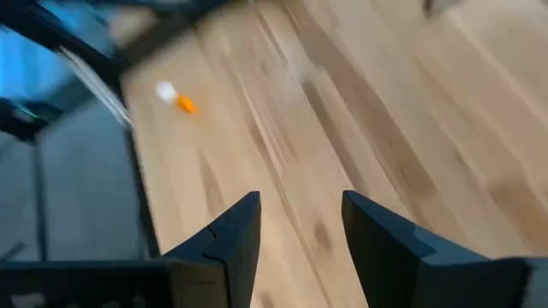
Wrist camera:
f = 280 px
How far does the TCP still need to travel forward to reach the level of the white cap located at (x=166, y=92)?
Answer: The white cap located at (x=166, y=92) is 34.3 cm ahead.
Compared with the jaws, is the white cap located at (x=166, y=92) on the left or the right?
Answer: Left, as far as I can tell.
